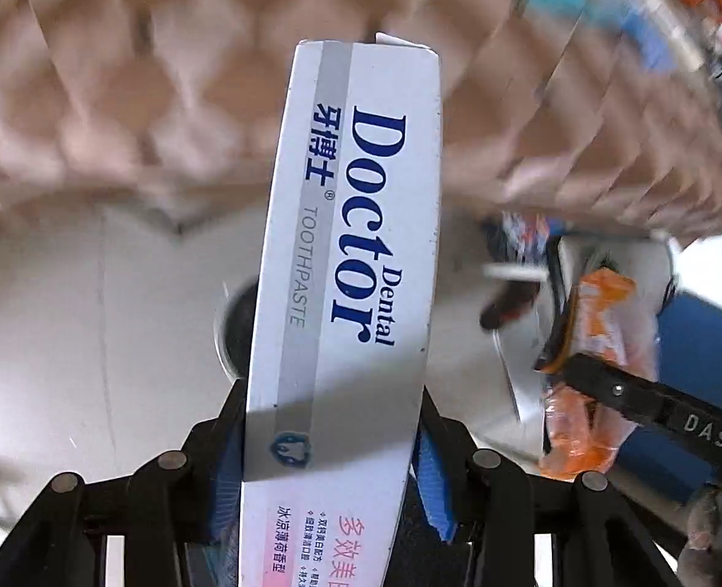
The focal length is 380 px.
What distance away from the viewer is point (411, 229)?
98 mm

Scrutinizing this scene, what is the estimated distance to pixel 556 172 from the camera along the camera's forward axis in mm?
249

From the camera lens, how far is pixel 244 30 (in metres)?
0.155

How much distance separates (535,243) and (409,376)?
34.08 inches

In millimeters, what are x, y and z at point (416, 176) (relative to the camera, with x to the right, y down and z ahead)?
(15, -32, 98)

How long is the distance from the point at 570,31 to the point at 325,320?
0.318m

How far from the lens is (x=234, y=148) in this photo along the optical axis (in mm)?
204

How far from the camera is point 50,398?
2.354 feet

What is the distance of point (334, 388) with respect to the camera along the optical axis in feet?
0.308

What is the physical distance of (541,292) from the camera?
1.097m

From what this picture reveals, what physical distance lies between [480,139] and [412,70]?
5.00 inches

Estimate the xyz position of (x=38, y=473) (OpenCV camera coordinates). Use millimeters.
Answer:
(-909, 531, 687)

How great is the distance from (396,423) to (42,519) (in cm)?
8.9

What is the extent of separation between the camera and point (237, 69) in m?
0.155

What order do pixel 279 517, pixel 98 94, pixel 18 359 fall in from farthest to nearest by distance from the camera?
pixel 18 359 → pixel 98 94 → pixel 279 517

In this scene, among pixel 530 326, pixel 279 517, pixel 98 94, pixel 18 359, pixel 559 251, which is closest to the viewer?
pixel 279 517

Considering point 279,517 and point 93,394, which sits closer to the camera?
point 279,517

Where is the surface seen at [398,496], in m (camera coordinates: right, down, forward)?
(0.012, 0.056, 0.094)

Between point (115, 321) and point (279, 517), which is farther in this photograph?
point (115, 321)

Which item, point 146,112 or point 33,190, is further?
point 33,190

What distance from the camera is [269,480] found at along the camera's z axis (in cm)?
9.1

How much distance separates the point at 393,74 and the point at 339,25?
10.9 centimetres

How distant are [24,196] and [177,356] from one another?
0.695 m
